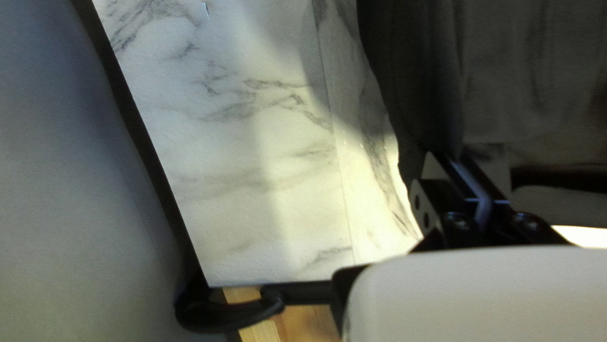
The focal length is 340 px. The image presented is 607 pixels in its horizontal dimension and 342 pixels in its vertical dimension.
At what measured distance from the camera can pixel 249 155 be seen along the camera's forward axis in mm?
288

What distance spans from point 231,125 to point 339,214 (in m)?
0.120

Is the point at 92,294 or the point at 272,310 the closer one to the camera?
the point at 92,294

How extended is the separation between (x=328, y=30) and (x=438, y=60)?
0.111 metres

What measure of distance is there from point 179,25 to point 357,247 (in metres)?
0.235

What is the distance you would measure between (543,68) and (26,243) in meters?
0.345

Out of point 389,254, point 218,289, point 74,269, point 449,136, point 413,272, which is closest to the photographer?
point 413,272

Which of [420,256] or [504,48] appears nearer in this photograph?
[420,256]

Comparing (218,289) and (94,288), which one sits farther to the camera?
(218,289)

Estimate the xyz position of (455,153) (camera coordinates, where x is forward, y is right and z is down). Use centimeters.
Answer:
(14.3, 6.3, -1.1)

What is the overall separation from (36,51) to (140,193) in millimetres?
134

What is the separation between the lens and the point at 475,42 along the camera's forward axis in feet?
0.717

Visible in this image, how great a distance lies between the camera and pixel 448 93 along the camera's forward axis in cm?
14.8

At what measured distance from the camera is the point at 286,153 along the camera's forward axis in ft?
0.931

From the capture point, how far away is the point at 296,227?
1.042 ft

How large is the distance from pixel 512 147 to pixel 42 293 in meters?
0.337

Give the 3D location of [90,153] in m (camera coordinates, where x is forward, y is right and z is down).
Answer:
(0.269, -0.169, -0.020)

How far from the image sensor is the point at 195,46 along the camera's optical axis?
0.252 m

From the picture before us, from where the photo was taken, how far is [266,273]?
0.348m

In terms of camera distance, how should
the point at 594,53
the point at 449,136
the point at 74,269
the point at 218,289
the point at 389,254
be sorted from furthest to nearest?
the point at 218,289
the point at 389,254
the point at 74,269
the point at 594,53
the point at 449,136

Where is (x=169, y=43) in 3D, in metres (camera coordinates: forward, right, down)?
(0.253, -0.100, -0.100)

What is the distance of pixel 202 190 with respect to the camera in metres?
0.310

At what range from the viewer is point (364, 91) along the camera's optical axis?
0.829ft
